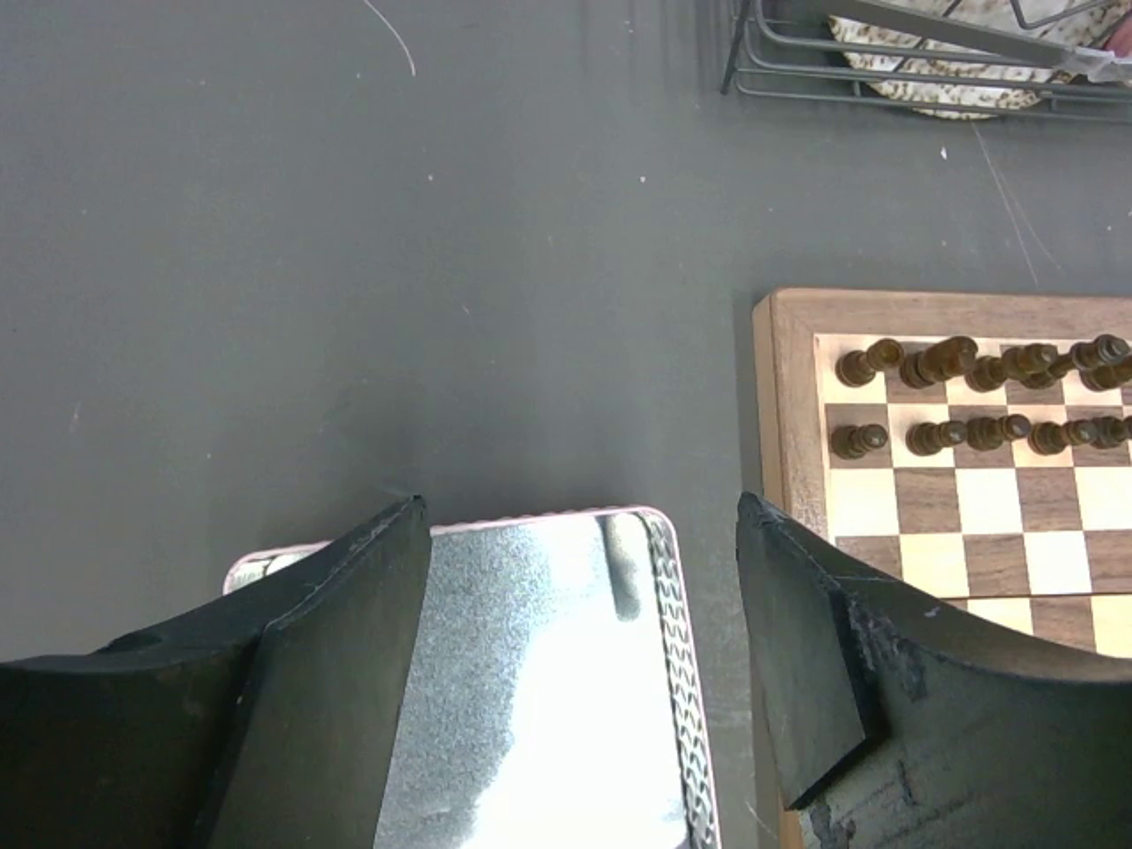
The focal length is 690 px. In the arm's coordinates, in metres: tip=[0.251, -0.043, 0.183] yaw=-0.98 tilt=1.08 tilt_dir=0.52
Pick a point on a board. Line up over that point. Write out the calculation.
Board: pixel (1016, 535)
Going straight down, the gripper lands at: (536, 543)
Gap right in the picture: about 0.218 m
Gap up in the picture: about 0.004 m
Picture right, in the arm's axes = (cos(yaw), sin(yaw)) = (cos(-0.98), sin(-0.98)) = (0.557, -0.830)
Picture up, in the arm's axes = (-sin(yaw), cos(yaw)) = (0.830, 0.557)
Move = gap right * picture right + gap up * picture up = 0.218 * (0.557, -0.830) + 0.004 * (0.830, 0.557) = (0.125, -0.179) m
Target = tip + move = (0.251, -0.043) + (0.125, -0.179) = (0.376, -0.222) m
Distance to move = sqrt(0.125^2 + (-0.179)^2) = 0.218 m
Already lined up (within 0.02 m)? 0.218 >= 0.02, so no
